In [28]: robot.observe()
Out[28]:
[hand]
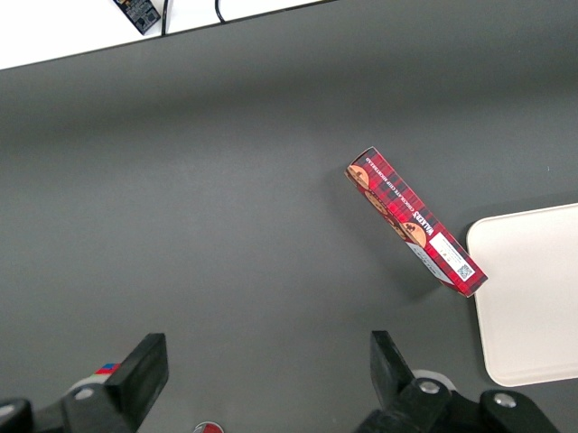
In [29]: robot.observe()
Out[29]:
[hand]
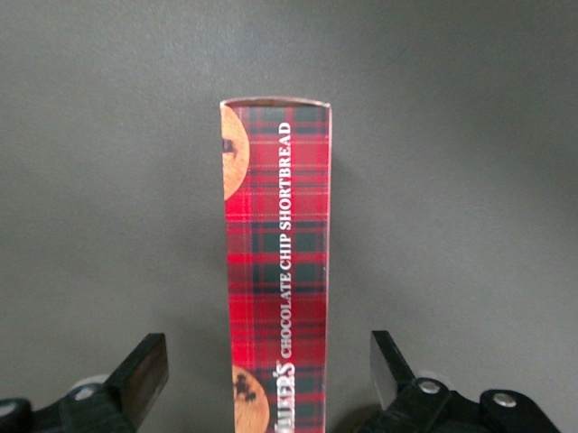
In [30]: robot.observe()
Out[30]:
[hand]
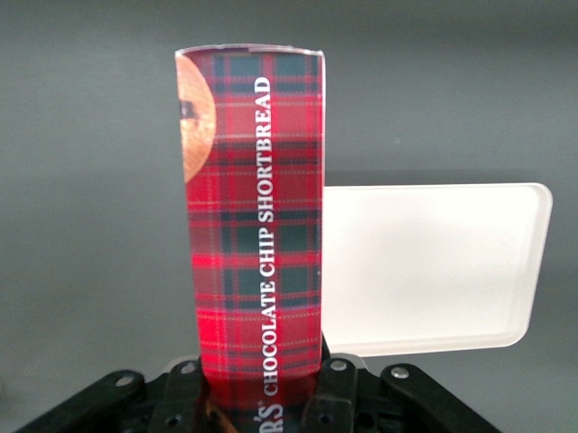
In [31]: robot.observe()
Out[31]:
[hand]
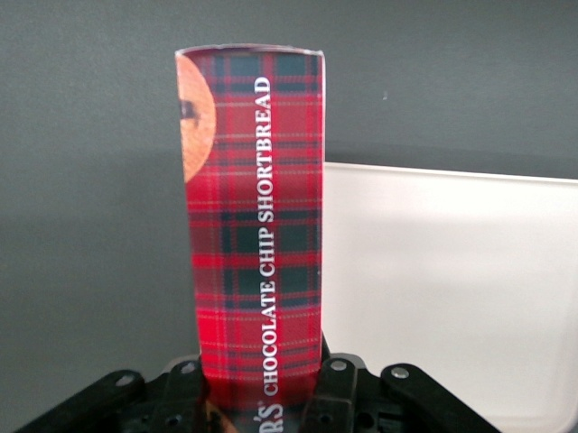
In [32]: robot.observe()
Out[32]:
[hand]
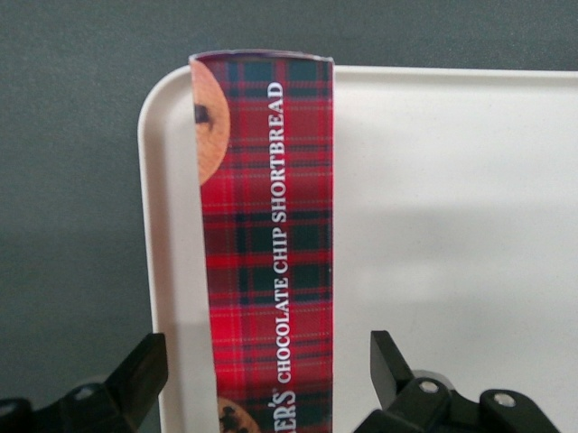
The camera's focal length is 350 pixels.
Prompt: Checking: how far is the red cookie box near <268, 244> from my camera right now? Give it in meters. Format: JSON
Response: {"estimate_m": 0.118}

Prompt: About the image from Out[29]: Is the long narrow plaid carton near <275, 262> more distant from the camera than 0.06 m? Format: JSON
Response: {"estimate": true}

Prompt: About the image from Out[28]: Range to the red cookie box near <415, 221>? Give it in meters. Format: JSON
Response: {"estimate_m": 0.452}

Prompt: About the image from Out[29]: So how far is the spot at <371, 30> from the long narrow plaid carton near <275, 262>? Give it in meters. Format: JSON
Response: {"estimate_m": 0.154}

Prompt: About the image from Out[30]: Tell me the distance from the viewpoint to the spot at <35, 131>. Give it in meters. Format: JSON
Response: {"estimate_m": 0.420}

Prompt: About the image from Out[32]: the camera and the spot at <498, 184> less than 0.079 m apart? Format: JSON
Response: {"estimate": false}

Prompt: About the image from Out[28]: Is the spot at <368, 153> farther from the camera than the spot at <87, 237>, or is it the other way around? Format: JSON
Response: {"estimate": "spot at <87, 237>"}

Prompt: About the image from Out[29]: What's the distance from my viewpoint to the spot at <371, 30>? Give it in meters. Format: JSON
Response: {"estimate_m": 0.203}

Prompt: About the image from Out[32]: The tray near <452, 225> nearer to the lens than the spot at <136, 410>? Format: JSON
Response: {"estimate": false}

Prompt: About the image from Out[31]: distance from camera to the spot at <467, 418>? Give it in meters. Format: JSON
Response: {"estimate_m": 0.088}

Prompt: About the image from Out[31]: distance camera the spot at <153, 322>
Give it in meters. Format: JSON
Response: {"estimate_m": 0.320}

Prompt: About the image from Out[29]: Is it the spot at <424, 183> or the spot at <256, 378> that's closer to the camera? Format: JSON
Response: {"estimate": "spot at <256, 378>"}

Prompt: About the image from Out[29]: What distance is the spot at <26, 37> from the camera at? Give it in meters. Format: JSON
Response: {"estimate_m": 0.195}

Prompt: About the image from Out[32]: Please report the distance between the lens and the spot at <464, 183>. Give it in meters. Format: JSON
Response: {"estimate_m": 0.192}

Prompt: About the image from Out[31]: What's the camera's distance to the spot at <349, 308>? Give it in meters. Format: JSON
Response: {"estimate_m": 0.328}

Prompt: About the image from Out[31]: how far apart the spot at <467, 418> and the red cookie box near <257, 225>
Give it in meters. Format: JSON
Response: {"estimate_m": 0.076}

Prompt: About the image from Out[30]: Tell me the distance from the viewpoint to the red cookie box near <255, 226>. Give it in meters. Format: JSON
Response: {"estimate_m": 0.103}

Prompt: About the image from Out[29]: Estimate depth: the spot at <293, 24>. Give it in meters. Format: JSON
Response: {"estimate_m": 0.201}

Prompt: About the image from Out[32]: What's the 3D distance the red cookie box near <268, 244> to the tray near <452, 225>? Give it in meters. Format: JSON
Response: {"estimate_m": 0.125}

